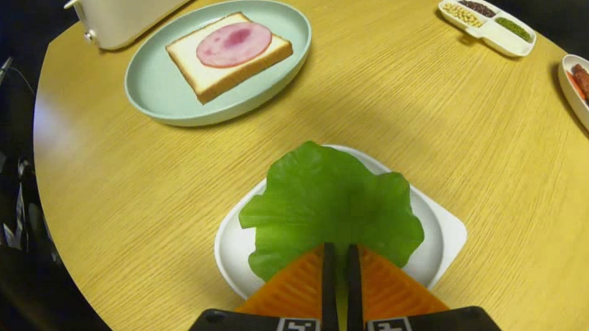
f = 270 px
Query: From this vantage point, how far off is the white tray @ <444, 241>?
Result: 0.158 m.
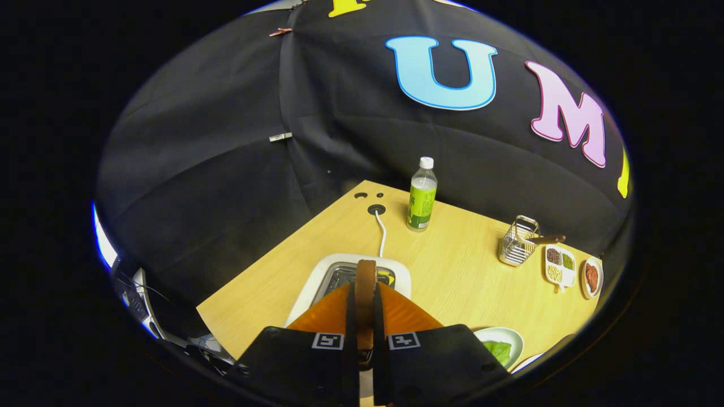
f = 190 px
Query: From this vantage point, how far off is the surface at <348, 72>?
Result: 0.474 m.
